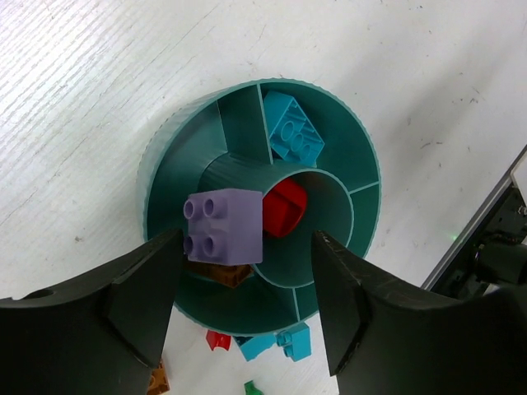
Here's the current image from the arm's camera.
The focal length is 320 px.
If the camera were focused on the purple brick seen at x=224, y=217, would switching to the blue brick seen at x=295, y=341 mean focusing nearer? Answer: no
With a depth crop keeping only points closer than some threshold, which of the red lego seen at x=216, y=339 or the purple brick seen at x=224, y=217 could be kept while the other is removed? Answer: the purple brick
